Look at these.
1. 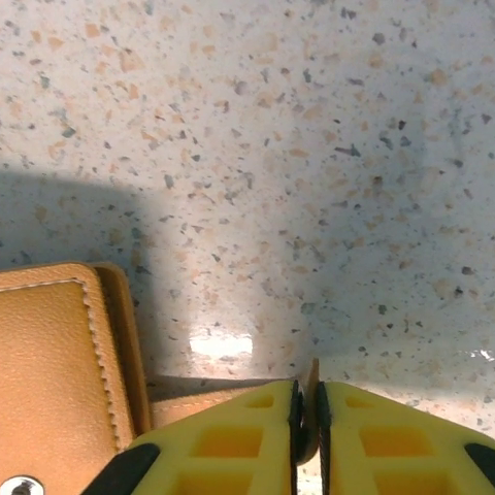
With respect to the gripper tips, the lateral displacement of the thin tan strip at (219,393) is 1.0 in left.
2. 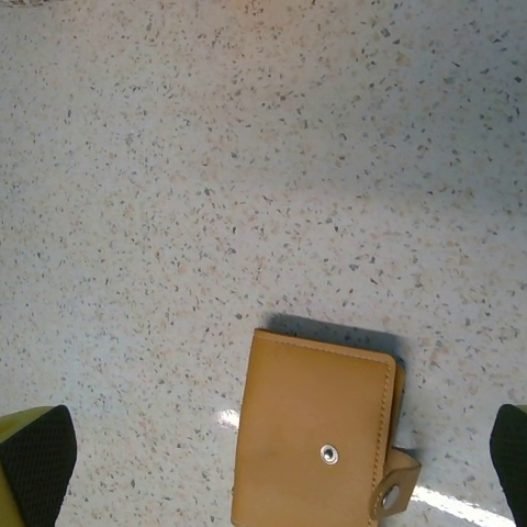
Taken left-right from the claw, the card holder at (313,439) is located 0.6 in right.
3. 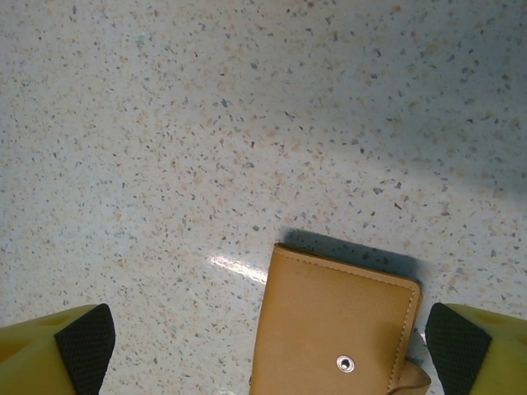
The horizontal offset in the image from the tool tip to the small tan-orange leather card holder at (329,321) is 1.2 in right.
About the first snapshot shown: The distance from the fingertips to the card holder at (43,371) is 2.6 in.
